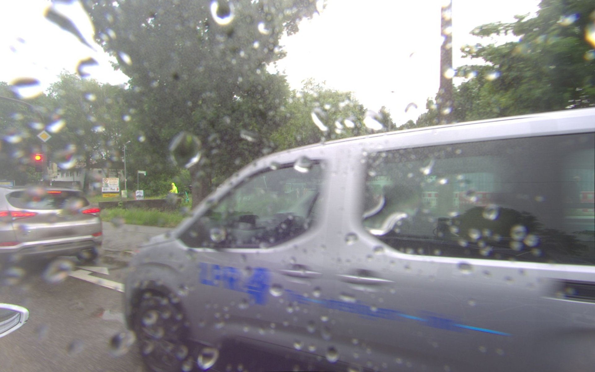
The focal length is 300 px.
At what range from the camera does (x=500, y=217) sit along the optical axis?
1.35 metres

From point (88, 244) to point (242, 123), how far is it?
579 cm

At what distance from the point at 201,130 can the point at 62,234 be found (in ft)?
18.9

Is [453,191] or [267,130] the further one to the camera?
[267,130]

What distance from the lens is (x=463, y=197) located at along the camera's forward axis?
4.44ft

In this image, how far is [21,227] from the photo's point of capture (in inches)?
209

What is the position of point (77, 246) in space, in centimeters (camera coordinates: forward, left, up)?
(600, 435, -104)

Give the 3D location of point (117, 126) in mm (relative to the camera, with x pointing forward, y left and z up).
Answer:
(47444, 28066, 9785)

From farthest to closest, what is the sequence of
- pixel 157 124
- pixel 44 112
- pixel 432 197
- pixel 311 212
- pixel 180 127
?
1. pixel 44 112
2. pixel 157 124
3. pixel 180 127
4. pixel 311 212
5. pixel 432 197

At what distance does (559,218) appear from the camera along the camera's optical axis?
3.88 feet

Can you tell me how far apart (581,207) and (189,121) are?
35.6 ft

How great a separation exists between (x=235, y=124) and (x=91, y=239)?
5545 mm

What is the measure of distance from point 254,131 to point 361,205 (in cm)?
924

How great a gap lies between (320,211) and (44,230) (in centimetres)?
609

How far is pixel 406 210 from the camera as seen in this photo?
1.46 metres

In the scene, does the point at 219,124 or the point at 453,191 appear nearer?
the point at 453,191

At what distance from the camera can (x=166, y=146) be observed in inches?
460

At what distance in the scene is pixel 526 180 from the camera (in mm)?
1250

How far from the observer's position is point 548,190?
119 centimetres

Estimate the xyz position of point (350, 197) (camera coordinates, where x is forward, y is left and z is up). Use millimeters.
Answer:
(1656, -284, -28)

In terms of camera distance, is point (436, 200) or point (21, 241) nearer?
point (436, 200)

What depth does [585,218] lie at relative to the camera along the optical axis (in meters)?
1.13

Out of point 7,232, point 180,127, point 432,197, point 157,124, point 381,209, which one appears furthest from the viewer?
point 157,124
